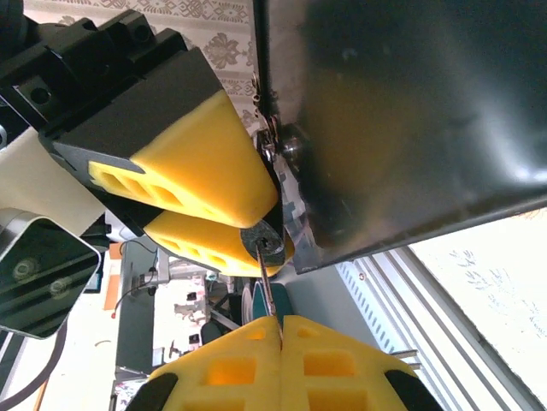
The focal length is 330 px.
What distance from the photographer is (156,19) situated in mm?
609

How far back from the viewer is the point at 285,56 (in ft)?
0.320

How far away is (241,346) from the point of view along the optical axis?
73mm

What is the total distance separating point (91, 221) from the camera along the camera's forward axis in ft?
0.499

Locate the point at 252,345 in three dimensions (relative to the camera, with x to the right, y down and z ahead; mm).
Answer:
(-5, 31, 73)

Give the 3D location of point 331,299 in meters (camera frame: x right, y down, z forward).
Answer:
(0.095, 0.162, 0.576)

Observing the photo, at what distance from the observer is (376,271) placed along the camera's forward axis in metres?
0.438

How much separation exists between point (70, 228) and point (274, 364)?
12.1 centimetres

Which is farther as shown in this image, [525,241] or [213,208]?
[525,241]

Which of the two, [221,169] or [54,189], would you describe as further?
[54,189]

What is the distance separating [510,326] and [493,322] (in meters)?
0.015

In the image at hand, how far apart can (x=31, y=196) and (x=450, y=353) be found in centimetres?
35.4

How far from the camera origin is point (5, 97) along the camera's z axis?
0.377 ft

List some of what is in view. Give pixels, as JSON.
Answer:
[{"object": "silver key", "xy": [268, 287]}]

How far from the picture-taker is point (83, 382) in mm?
4148

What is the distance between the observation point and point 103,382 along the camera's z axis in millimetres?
4230

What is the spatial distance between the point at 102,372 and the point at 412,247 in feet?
16.810
